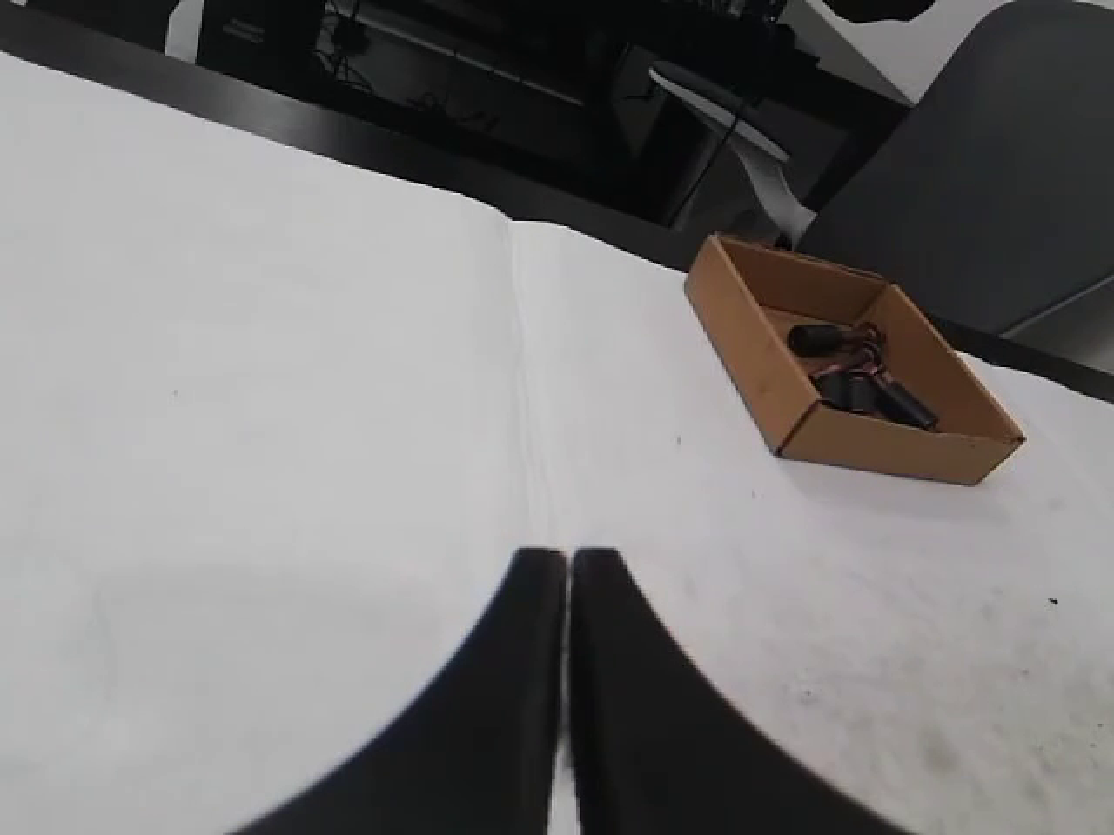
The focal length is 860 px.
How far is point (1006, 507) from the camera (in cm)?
49.5
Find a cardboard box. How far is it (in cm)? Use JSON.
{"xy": [803, 430], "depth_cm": 42.4}
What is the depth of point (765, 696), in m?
0.312
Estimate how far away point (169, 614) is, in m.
0.246
